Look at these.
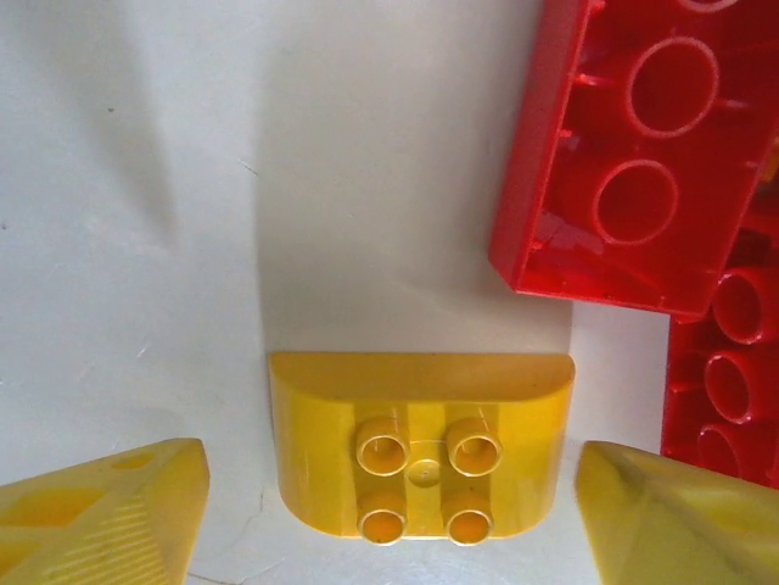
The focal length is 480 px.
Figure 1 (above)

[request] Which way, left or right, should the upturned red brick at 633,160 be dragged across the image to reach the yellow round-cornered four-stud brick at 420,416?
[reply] left
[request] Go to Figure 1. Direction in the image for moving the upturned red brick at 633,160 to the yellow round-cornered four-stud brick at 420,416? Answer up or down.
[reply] down
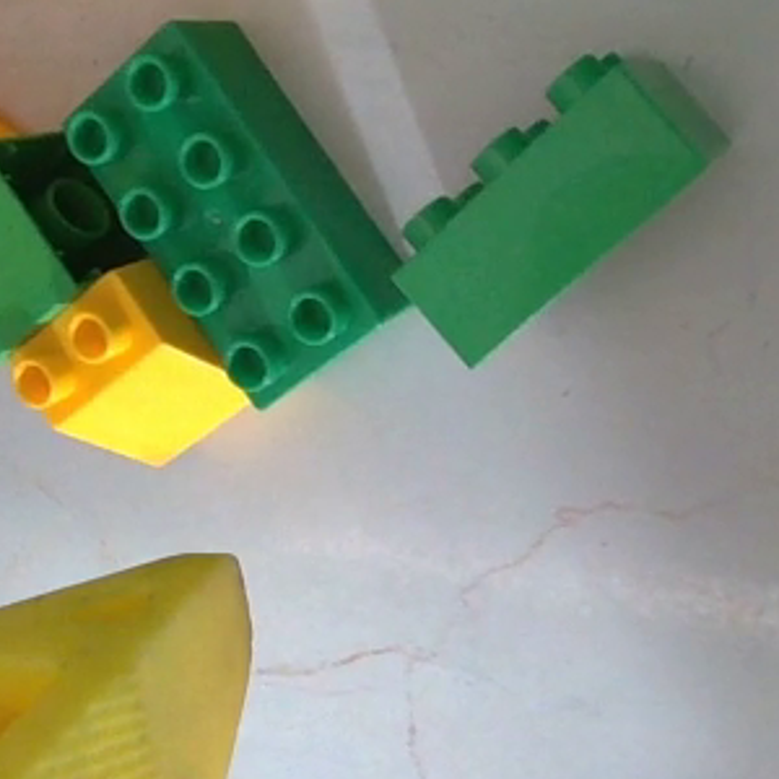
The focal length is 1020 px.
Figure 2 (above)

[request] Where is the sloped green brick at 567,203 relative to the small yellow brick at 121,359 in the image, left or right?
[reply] right
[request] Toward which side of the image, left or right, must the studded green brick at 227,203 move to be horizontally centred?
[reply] right
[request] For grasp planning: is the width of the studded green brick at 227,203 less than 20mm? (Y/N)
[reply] N
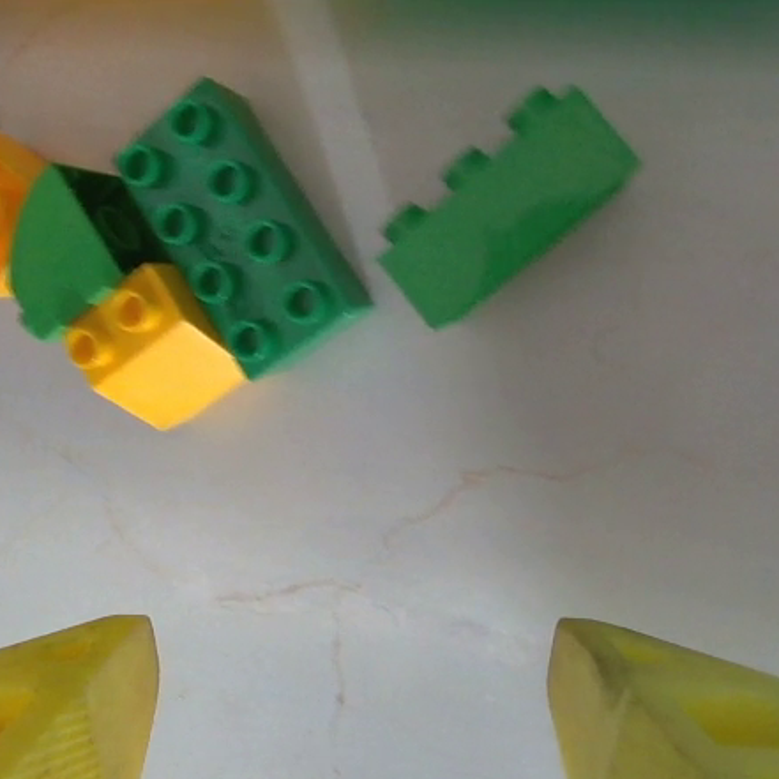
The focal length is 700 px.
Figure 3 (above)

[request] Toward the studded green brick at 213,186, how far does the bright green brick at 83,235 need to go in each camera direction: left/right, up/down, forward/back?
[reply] 30mm right, 10mm up, 3mm back
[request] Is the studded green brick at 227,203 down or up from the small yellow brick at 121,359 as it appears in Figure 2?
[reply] up
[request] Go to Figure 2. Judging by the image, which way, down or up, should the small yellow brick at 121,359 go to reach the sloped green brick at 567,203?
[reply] up
